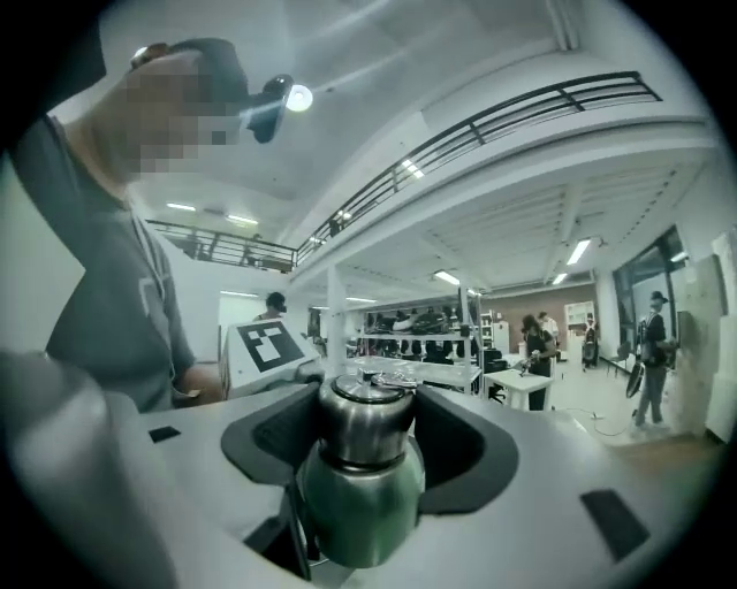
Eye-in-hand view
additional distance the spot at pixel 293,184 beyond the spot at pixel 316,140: 1.12 m
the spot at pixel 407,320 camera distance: 2.02 m
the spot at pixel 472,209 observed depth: 1.47 m
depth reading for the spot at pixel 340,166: 3.34 m
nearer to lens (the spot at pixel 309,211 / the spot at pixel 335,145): the spot at pixel 335,145
